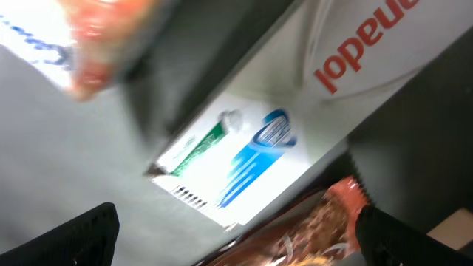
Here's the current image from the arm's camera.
Prompt: Needed: the hand-frame displacement taking the fingertips to the wrapper near 83,39.
Response: Left 4.7 centimetres, up 6.6 centimetres, forward 0.8 centimetres

